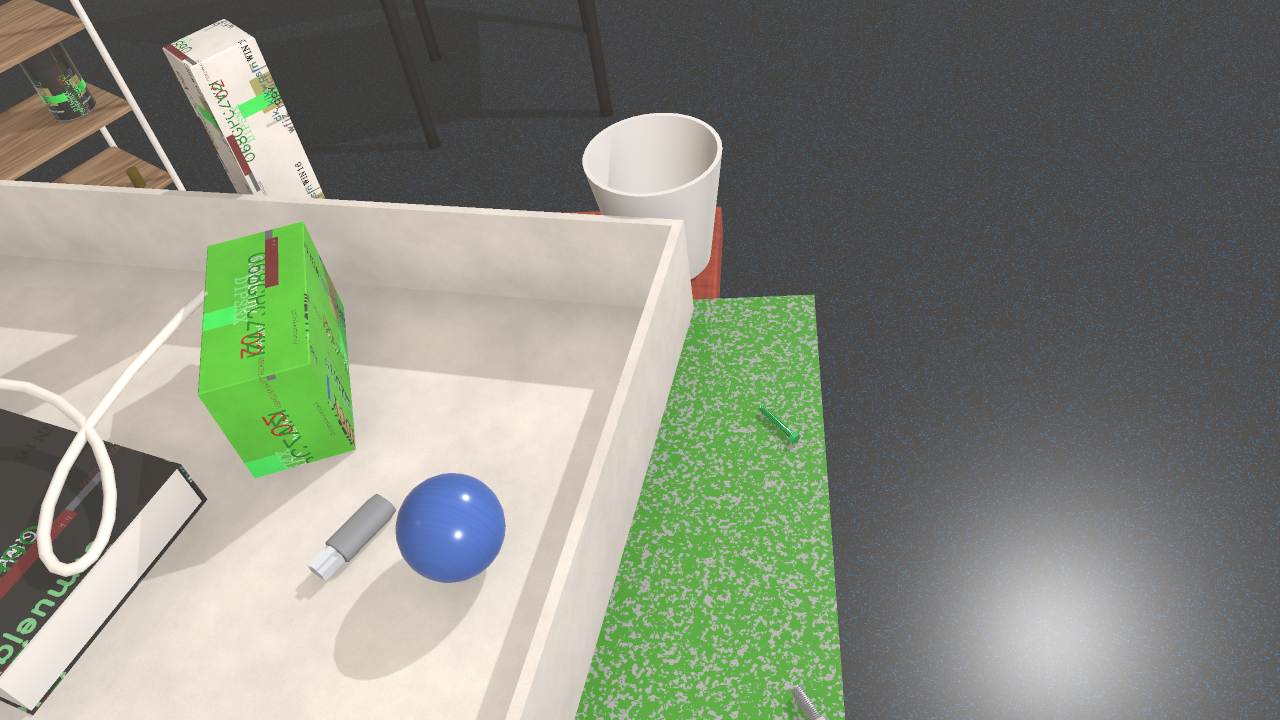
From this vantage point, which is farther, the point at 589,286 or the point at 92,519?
the point at 589,286

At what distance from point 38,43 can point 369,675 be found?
52.17 inches

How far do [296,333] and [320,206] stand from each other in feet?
0.430

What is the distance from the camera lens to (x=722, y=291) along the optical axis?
171.7cm

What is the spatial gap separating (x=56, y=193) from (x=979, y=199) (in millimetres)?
1515

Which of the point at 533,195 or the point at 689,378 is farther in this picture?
the point at 533,195

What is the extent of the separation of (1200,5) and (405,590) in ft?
7.516

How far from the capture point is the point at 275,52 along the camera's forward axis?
8.294 feet

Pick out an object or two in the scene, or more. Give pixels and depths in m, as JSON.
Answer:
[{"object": "box", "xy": [275, 351], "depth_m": 0.554}]

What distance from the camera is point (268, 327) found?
1.865 ft

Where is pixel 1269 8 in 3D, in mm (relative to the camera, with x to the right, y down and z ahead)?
(1346, -752, 2109)

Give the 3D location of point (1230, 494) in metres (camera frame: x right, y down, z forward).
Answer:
(0.793, 0.181, 1.325)

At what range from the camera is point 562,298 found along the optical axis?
667mm

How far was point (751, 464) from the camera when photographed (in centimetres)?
56.0

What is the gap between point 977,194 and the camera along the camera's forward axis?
1810mm

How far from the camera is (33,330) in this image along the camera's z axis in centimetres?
71.7

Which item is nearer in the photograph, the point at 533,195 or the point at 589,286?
the point at 589,286

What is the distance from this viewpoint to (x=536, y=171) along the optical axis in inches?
79.91
